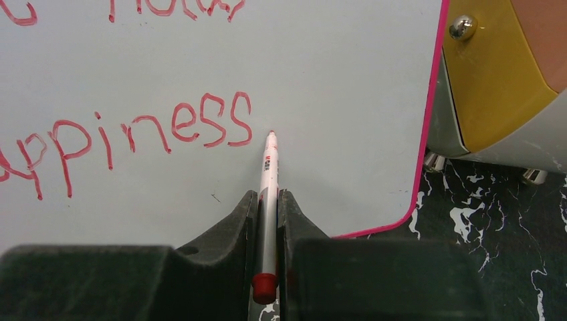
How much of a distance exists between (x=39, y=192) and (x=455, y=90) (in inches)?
13.92

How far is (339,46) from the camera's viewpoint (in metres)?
0.199

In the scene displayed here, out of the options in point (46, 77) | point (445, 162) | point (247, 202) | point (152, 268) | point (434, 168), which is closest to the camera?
point (152, 268)

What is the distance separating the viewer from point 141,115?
19.0 centimetres

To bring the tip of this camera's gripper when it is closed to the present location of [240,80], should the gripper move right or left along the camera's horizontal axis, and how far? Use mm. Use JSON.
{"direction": "left", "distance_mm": 21}

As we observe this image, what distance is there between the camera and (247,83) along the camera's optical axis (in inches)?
7.73

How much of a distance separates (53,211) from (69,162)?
0.139 ft

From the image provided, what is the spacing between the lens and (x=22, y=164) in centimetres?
18.7

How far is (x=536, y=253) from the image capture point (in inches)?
12.41

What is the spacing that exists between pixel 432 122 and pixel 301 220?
260 mm

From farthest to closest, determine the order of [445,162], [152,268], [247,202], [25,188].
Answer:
[445,162] > [25,188] > [247,202] > [152,268]

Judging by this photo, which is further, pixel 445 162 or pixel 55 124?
pixel 445 162

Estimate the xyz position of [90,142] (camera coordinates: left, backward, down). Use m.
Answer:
(0.128, -0.191, -0.014)

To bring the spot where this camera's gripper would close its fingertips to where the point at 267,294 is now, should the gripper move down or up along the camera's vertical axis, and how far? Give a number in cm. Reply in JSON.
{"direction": "down", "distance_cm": 2.5}

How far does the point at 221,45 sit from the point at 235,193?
110 millimetres

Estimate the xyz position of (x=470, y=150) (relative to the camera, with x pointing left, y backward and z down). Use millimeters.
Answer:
(-163, -252, -12)

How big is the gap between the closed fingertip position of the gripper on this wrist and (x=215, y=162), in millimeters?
82

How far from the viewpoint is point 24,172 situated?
19.0 cm

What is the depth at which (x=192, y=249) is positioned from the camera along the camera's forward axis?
0.077 meters

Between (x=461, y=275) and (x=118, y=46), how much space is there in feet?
0.657

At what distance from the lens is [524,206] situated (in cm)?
34.0

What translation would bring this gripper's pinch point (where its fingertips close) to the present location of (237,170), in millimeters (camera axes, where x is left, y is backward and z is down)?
(28, -74, -13)

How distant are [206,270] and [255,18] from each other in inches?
6.78

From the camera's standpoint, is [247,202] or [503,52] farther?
[503,52]

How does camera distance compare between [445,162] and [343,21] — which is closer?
[343,21]

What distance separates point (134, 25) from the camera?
6.62 inches

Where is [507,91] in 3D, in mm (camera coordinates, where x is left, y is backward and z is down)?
(-167, -215, -54)
